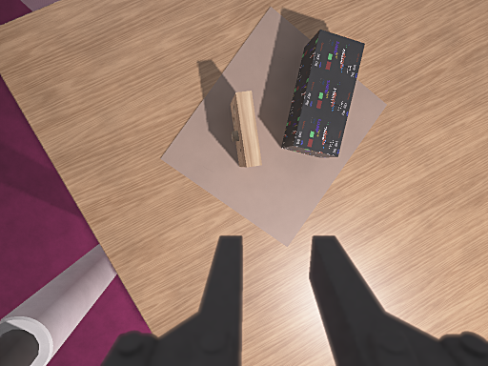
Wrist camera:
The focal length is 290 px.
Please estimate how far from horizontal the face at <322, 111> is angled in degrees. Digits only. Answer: 0
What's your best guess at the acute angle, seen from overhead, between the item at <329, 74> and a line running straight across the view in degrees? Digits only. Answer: 77
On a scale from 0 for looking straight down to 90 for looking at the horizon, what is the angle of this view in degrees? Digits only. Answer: 9
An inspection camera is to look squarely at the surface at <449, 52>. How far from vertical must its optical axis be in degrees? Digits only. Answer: 0
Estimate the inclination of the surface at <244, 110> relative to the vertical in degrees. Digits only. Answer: 90
